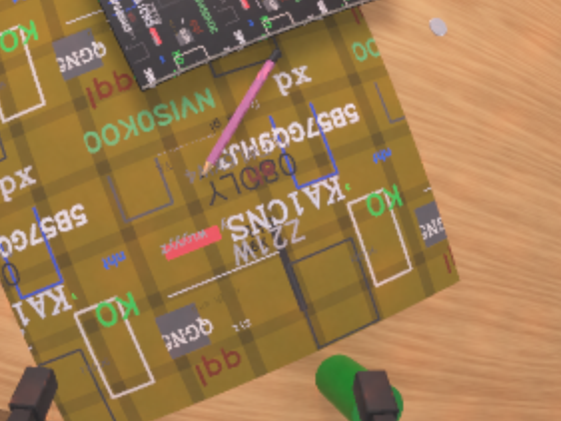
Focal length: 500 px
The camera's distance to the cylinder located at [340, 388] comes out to 359 millimeters.
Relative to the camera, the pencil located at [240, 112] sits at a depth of 396 millimeters.
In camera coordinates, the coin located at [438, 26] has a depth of 451 millimeters.
